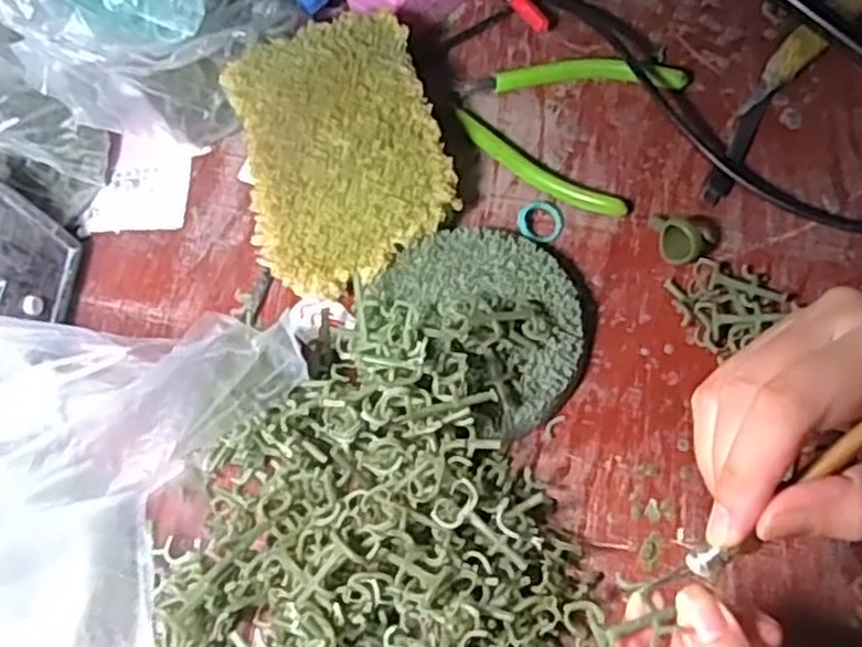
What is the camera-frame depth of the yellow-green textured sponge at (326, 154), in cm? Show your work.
Edges: (283, 39), (367, 282)
True span across the line of sight ≈ 13.0 cm
Span in pixels = √((367 - 283)² + (282 - 39)²) = 257 px
Focal length ≈ 810 px
Distance from the camera = focal length · true span / span in pixels = 810 · 13.0 / 257 = 41.0 cm
